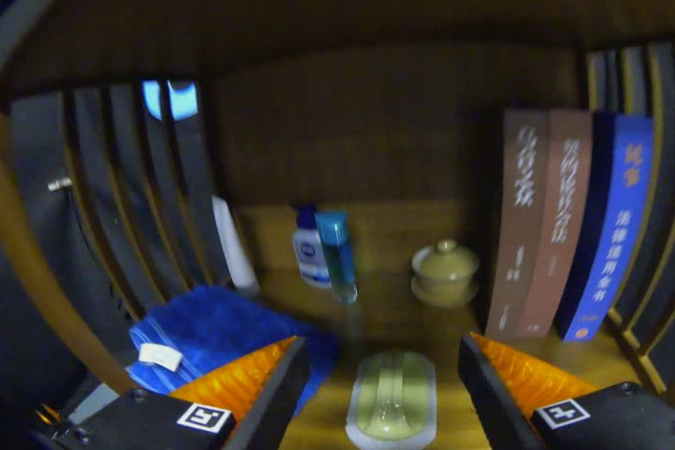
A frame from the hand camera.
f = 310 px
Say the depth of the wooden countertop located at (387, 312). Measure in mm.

370 mm.

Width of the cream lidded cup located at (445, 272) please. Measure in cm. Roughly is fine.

7 cm.

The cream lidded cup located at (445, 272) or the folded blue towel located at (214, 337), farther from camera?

The cream lidded cup.

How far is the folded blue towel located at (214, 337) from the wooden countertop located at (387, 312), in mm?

207 mm.

